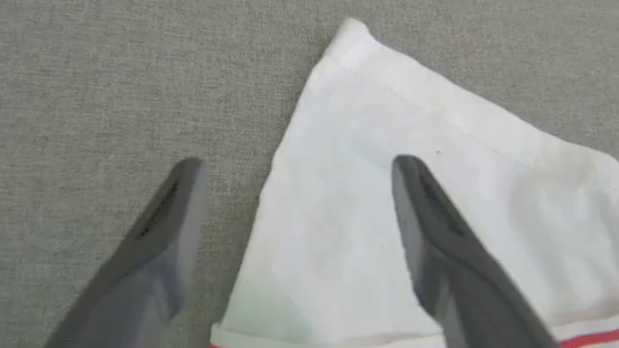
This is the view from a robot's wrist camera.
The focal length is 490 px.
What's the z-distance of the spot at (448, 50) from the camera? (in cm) 19.2
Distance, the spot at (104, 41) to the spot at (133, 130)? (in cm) 3.4
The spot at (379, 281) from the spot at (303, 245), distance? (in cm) 2.7
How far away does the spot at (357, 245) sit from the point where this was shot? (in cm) 16.3
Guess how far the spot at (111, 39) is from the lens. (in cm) 15.9
